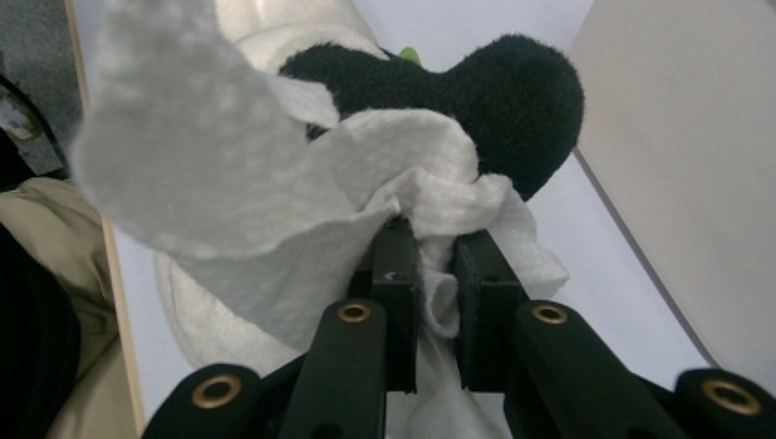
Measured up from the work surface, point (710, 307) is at 2.9 centimeters.
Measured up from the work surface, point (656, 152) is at 6.0 centimeters.
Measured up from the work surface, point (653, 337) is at 0.0 centimeters.
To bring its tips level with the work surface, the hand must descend 13.1 centimeters.
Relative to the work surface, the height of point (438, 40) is 0.0 centimeters.
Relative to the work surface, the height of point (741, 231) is 7.2 centimeters.
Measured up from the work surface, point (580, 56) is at 5.4 centimeters.
